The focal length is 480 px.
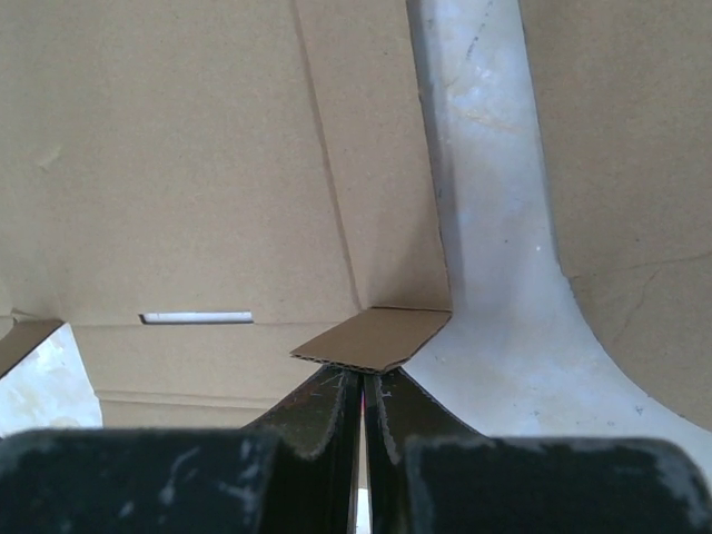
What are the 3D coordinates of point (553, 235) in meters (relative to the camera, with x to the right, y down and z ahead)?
(0.051, -0.008, 0.122)

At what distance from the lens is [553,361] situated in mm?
133

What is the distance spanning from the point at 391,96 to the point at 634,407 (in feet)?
0.353

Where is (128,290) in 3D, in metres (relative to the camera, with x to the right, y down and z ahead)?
(-0.085, 0.009, 0.182)

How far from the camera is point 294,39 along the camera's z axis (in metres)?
0.127

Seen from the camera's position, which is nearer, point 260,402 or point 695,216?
point 695,216

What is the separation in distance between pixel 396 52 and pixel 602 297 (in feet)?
0.264

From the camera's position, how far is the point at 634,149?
10.6cm

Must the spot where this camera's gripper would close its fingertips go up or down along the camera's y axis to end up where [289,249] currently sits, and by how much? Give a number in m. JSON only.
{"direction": "up", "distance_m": 0.027}

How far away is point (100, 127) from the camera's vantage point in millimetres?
160

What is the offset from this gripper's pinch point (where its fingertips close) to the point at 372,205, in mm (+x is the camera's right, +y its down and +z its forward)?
(2, -39, -14)

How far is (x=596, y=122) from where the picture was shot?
0.107 m

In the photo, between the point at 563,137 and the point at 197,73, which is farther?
the point at 197,73

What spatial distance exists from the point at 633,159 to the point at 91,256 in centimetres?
18.0

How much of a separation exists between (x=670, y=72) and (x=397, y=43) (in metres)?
0.061

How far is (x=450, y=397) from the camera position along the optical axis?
14.9cm

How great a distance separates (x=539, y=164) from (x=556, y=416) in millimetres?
74

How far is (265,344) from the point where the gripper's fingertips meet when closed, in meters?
0.039

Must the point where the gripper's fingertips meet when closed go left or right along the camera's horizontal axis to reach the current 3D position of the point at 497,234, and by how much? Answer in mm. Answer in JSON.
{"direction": "right", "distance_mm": 35}

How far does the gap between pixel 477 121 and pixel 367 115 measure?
2.9cm

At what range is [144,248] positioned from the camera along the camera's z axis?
0.172 metres

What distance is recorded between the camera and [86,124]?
16.1cm

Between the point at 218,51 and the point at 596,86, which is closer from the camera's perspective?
the point at 596,86

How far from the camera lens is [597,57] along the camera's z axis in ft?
0.337

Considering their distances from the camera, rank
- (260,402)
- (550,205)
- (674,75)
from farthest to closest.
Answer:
(260,402), (550,205), (674,75)

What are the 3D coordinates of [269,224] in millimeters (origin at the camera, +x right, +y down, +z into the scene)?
(-26, -13, 150)

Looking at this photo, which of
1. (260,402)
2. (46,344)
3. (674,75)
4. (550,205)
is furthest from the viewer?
(46,344)
